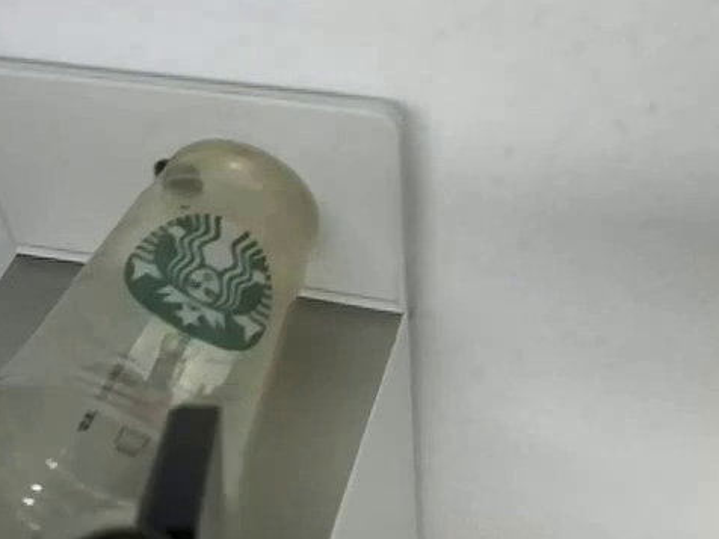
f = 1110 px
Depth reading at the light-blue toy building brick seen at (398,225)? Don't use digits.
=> not in frame
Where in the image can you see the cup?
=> (212,280)
